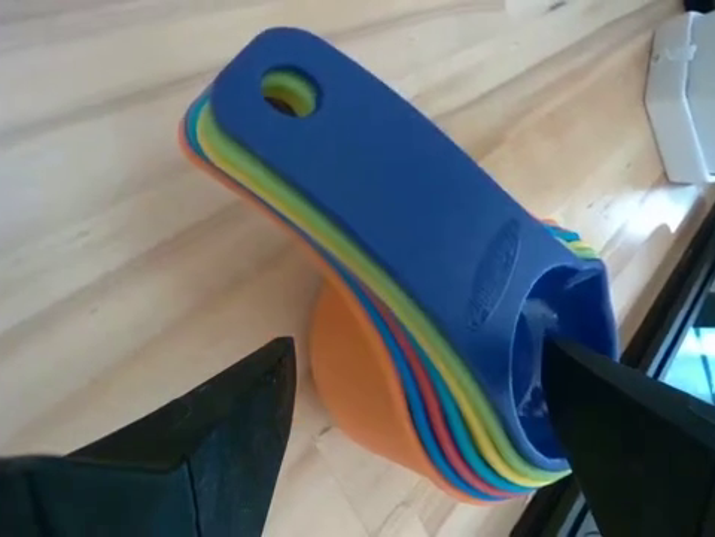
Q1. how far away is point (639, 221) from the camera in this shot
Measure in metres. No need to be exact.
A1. 0.32

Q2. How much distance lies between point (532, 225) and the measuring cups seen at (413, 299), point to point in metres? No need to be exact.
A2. 0.04

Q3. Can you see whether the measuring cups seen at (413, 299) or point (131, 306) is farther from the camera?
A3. point (131, 306)

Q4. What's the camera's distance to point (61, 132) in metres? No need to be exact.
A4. 0.12

